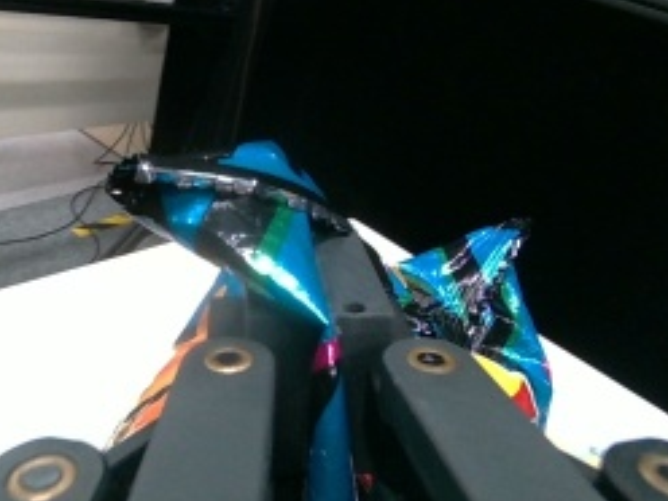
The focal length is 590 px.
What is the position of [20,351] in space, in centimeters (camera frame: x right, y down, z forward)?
(-21.4, 7.0, 37.4)

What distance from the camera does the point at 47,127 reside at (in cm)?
163.2

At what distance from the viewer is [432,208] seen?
1448 millimetres

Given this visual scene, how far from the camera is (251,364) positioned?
2.75 inches

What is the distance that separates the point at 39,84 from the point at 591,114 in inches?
54.14

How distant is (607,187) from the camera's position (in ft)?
4.111

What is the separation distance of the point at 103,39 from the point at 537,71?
117.5cm

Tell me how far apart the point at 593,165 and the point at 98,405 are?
1150 mm

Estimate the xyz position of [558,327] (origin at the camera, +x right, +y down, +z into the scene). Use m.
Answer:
(0.475, 0.164, 1.352)

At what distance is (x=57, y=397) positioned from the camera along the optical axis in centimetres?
35.3

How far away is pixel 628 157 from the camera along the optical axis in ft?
4.018

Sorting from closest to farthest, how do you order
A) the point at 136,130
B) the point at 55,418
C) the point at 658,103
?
the point at 55,418
the point at 658,103
the point at 136,130

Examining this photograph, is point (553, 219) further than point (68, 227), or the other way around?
point (68, 227)

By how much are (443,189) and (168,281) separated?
1.021 metres

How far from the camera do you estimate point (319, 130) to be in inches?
61.47

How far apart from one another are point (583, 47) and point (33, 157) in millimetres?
1649

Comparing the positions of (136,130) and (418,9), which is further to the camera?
(136,130)

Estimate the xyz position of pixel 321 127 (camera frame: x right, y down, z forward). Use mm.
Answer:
(-36, -326, 1557)

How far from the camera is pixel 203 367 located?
68mm

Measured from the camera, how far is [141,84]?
6.089 ft

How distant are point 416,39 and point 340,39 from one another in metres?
0.201

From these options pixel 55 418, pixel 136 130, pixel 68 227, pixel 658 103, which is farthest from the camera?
pixel 136 130

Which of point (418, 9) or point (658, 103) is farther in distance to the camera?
point (418, 9)
